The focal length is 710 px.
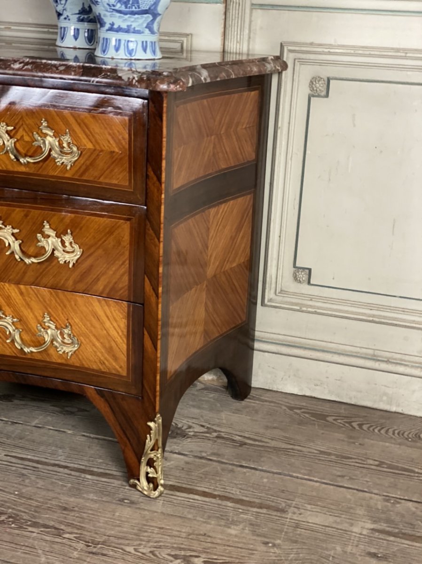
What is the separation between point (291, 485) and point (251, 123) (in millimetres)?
798

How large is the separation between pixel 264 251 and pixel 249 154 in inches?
12.7

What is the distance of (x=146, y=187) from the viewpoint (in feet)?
4.20

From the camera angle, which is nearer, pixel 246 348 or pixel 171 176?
pixel 171 176

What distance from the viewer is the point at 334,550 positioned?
4.25ft

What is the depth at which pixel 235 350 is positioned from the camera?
5.79ft

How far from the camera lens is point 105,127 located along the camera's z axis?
126cm

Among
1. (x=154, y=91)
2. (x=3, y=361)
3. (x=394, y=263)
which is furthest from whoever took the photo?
(x=394, y=263)

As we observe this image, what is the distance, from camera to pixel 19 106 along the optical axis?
130cm

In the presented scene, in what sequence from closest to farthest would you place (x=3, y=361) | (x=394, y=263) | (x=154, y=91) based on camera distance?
(x=154, y=91)
(x=3, y=361)
(x=394, y=263)

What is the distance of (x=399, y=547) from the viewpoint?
1.31m

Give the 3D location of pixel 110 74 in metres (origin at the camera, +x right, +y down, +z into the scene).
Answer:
(-0.17, -0.36, 1.22)

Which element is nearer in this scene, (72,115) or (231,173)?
(72,115)

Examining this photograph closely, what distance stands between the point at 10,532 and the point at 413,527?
0.76m

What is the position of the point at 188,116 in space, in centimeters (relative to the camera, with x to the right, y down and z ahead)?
(-4, -31, 133)

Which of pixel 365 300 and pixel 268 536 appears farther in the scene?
pixel 365 300

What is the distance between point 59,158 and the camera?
1302mm

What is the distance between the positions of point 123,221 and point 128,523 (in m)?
0.57

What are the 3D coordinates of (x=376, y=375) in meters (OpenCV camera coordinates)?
(0.43, 0.24, 1.83)

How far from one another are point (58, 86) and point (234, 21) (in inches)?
24.0

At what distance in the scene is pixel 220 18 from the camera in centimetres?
172

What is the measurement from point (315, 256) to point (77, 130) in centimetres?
77

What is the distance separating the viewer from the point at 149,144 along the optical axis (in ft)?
4.11
